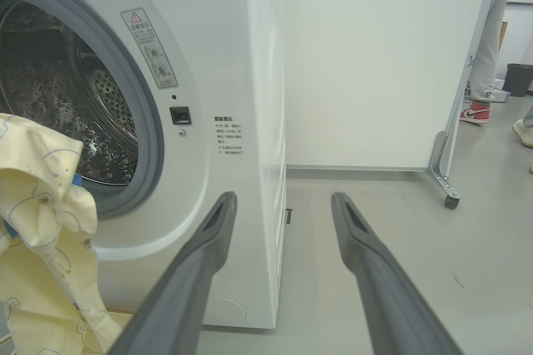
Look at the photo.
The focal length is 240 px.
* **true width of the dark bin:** 0.8 ft.
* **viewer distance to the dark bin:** 7.1 ft.
